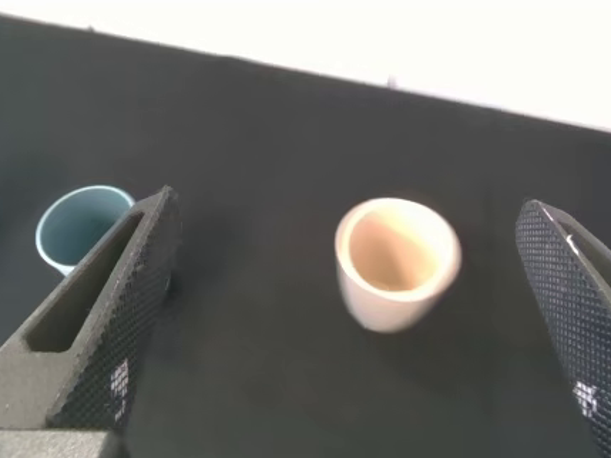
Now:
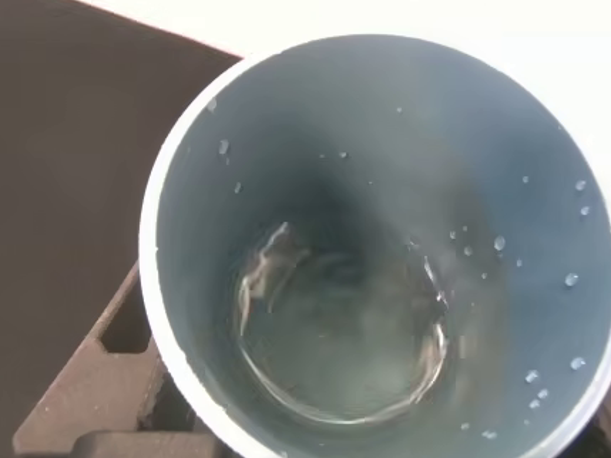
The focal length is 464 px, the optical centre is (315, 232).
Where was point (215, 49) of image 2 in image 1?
[258, 63]
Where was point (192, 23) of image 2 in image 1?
[240, 46]
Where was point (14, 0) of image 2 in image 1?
[111, 49]
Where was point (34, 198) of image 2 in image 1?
[130, 176]
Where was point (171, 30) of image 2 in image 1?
[224, 54]
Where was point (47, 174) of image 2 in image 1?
[139, 160]
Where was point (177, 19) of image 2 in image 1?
[228, 45]
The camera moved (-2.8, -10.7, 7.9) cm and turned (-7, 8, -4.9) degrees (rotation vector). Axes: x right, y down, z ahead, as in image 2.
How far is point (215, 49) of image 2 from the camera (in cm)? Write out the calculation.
Match in image 1: (258, 63)
Lens distortion: small
Corrected for the turn = (258, 63) rotated by (7, -8, 4.9) degrees = (204, -18)
Shift in y = -18 − 49 = -67 px
Pixels from centre = -18 − 232 = -250 px
Depth = (focal length × move down − pixels from centre × move ahead) / shift = (464 × (-10.7) − (-250) × 7.9) / (-67) = (-4964.8 − (-1975)) / (-67) = -2989.8 / (-67) = 44.6 cm
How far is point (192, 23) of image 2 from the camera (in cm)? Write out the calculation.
Match in image 1: (240, 46)
Lens distortion: small
Corrected for the turn = (240, 46) rotated by (7, -8, 4.9) degrees = (185, -40)
Shift in y = -40 − 23 = -63 px
Pixels from centre = -40 − 232 = -272 px
Depth = (focal length × move down − pixels from centre × move ahead) / shift = (464 × (-10.7) − (-272) × 7.9) / (-63) = (-4964.8 − (-2148.8)) / (-63) = -2816 / (-63) = 44.7 cm
